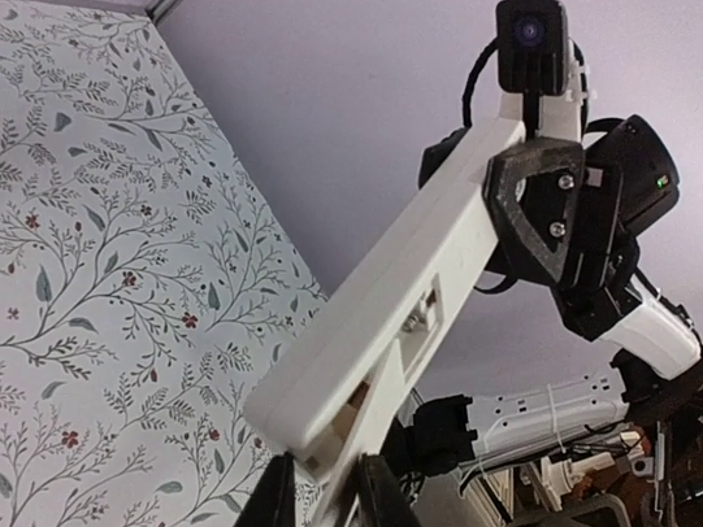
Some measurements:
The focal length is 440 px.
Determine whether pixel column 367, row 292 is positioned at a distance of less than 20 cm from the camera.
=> Yes.
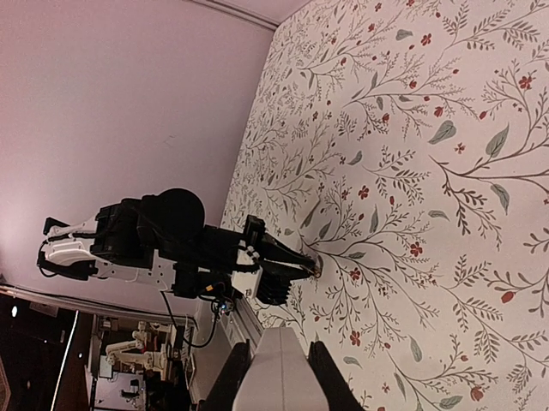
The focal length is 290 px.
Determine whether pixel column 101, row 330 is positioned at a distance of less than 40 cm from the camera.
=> No.
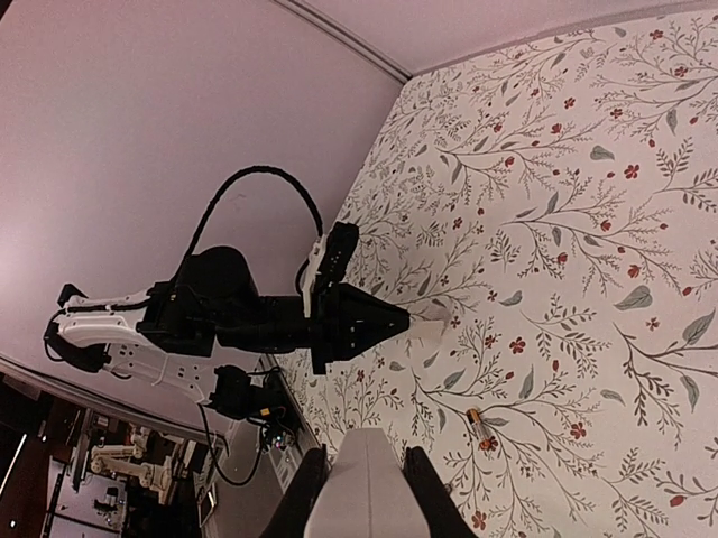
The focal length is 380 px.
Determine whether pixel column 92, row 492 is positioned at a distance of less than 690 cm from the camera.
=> Yes.
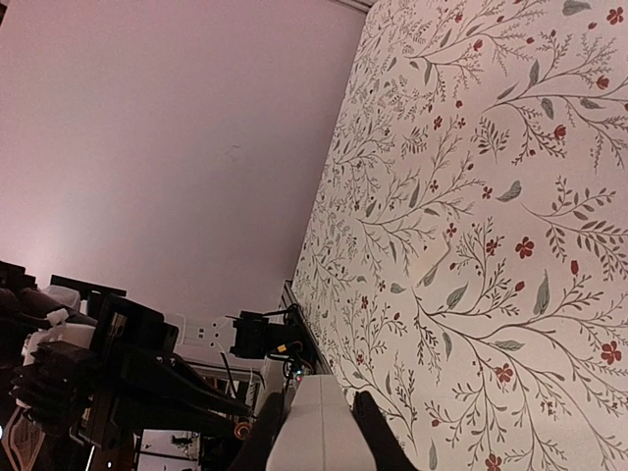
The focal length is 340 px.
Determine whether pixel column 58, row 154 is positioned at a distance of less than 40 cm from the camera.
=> No.
